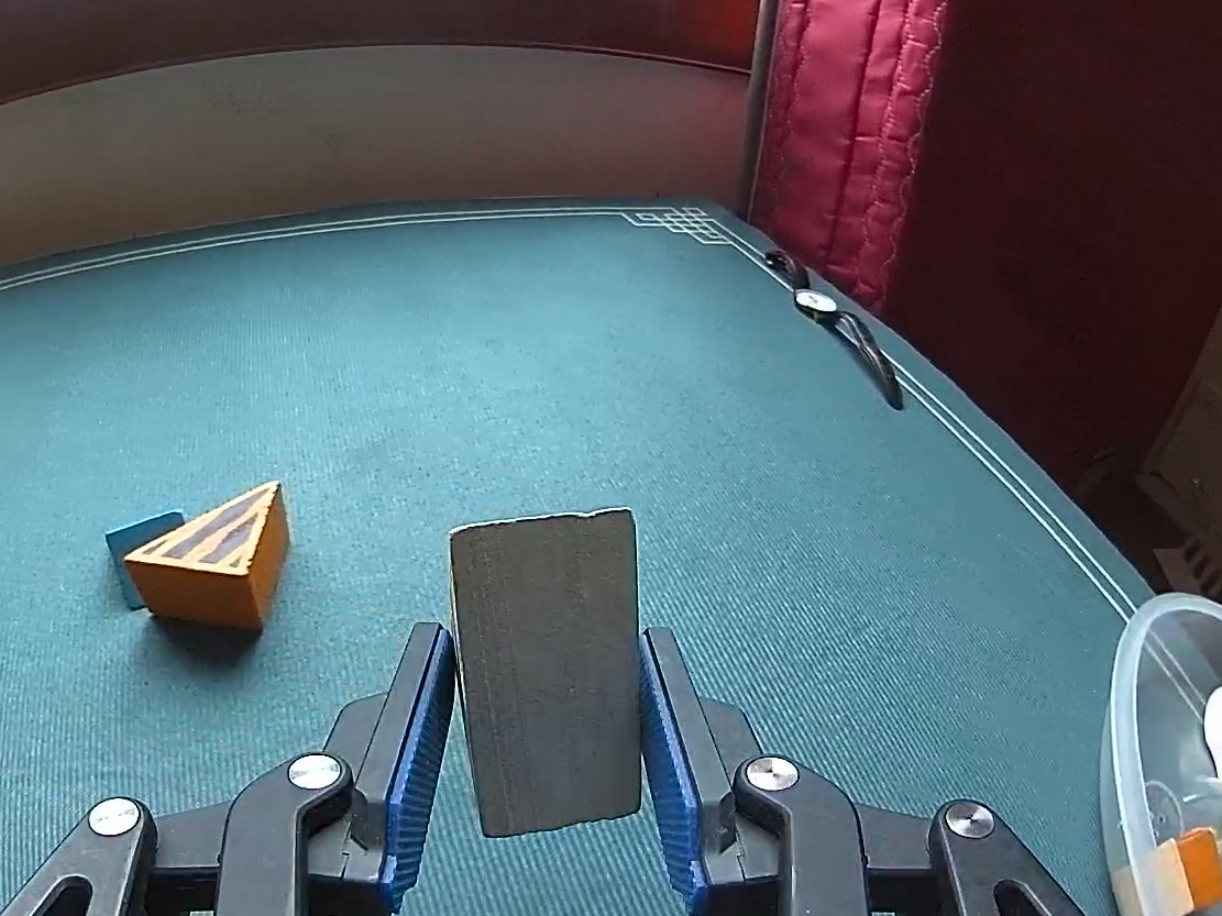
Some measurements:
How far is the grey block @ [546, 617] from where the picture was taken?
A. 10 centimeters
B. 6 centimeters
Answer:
A
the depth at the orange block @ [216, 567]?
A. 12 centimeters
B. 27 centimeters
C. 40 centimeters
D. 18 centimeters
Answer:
D
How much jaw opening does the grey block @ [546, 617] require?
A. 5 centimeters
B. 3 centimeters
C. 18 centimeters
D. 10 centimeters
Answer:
B
